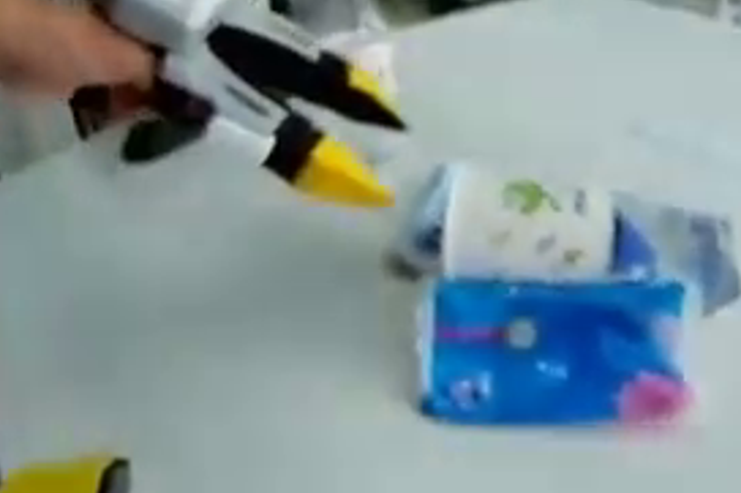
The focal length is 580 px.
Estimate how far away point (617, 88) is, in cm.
63.1
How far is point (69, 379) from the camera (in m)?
0.28
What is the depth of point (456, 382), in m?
0.28
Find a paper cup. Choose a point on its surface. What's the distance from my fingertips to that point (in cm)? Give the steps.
Where the fingertips would meet: pixel (498, 450), depth ≈ 12.8 cm
Paper cup: pixel (516, 227), depth ≈ 27.6 cm
Ahead = object depth - fingertip depth = 27.6 - 12.8 = 14.8 cm
Right of the fingertips ≈ 2.0 cm
Down from the fingertips ≈ -4.9 cm
Straight-line distance = sqrt(ahead^2 + right^2 + down^2) = sqrt(14.8^2 + 2.0^2 + (-4.9)^2) = 15.7 cm
